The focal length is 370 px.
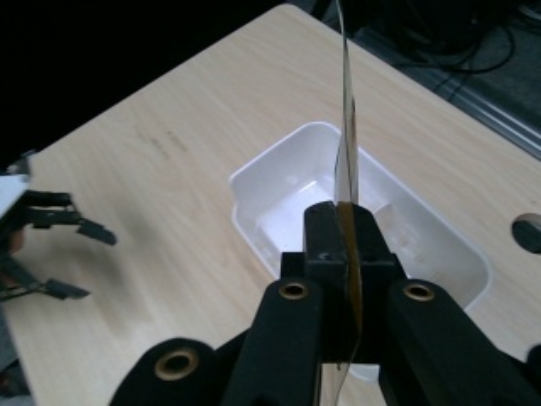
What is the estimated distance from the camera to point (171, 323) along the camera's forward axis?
1.345ft

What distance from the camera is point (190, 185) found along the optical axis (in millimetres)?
496

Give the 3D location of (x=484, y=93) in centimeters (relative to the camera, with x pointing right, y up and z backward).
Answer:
(77.9, 39.8, -127.9)

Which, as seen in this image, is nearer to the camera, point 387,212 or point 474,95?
point 387,212

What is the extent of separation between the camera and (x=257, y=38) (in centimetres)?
61.8

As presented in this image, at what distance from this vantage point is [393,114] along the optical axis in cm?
49.0

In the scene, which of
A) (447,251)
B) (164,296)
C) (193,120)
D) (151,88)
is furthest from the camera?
(151,88)

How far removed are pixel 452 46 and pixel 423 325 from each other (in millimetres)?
1589

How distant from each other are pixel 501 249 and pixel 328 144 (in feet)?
0.71

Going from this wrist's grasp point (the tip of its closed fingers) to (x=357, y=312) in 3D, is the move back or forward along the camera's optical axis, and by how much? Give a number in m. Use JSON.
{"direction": "back", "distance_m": 0.037}

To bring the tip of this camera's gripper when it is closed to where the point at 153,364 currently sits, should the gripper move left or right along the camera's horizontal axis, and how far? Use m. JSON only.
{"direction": "left", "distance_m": 0.034}

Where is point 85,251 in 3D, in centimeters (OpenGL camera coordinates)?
(-23.2, -6.1, -47.9)

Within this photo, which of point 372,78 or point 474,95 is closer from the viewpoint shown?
point 372,78

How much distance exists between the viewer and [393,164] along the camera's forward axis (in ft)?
1.49

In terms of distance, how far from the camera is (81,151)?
56.4 cm

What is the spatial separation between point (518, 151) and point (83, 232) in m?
0.51

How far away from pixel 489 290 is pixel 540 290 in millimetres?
49

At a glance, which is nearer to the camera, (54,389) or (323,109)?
(54,389)

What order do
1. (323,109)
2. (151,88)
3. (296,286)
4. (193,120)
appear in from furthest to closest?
(151,88), (193,120), (323,109), (296,286)

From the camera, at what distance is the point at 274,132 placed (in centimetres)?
51.2

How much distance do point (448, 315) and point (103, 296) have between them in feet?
1.48

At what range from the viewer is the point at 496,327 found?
13.46 inches

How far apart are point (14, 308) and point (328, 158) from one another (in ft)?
1.36

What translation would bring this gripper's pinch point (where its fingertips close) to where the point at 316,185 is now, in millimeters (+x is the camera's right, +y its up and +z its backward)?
(41, 28, -341)

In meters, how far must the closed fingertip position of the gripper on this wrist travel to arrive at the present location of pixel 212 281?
0.33

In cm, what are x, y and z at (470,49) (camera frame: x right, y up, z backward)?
(78.9, 60.4, -138.5)

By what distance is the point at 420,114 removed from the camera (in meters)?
0.48
